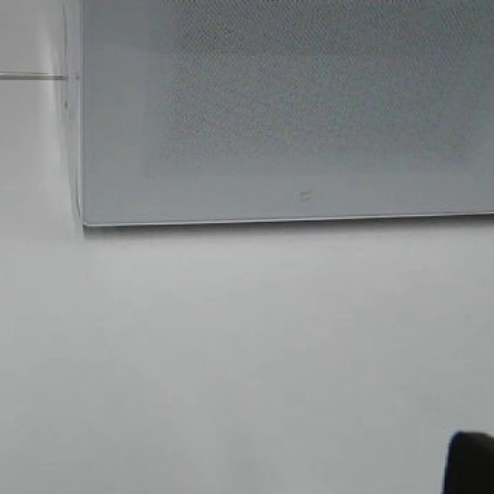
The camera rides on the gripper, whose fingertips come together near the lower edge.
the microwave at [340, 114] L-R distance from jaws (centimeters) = right 12.4
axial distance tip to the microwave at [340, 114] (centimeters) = 39.2
